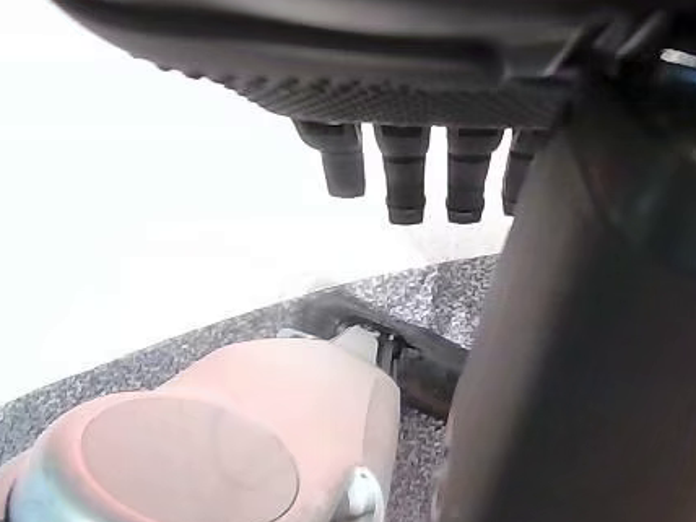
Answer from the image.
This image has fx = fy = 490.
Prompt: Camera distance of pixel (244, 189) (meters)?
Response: 0.504 meters

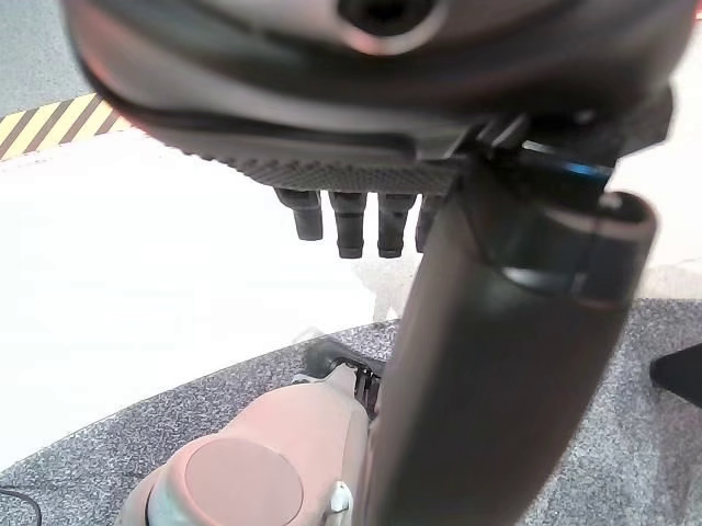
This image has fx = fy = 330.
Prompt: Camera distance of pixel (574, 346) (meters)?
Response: 0.060 meters

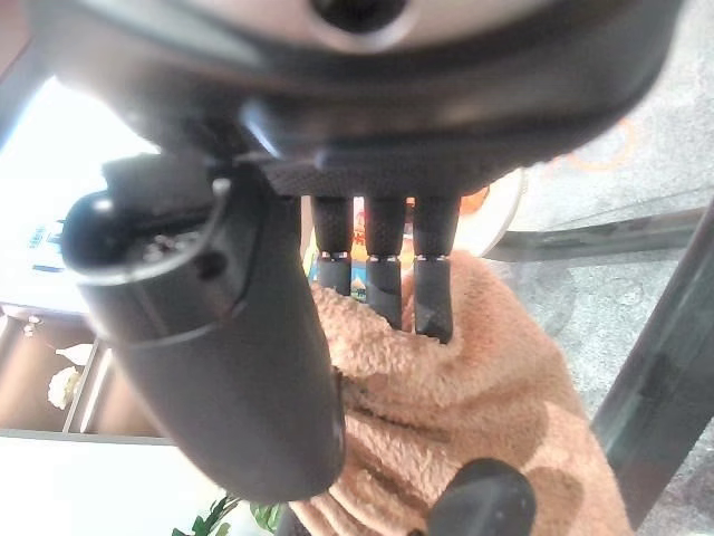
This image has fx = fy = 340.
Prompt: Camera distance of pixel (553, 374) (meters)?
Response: 0.120 meters

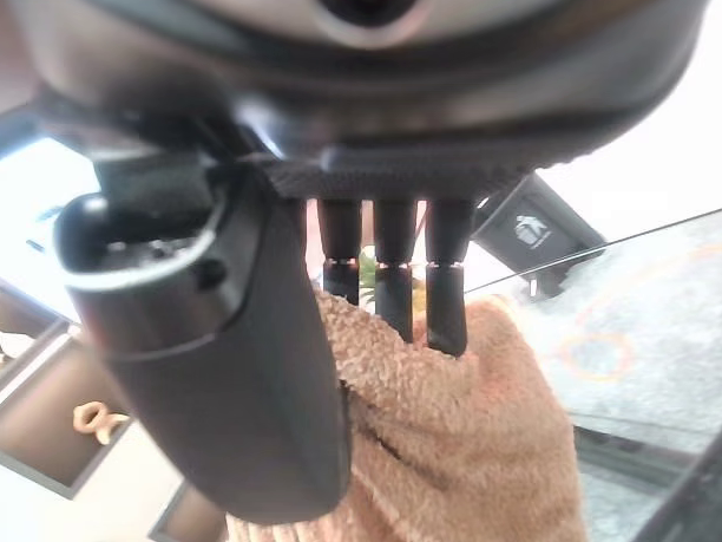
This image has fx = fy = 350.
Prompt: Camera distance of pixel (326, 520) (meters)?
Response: 0.091 meters

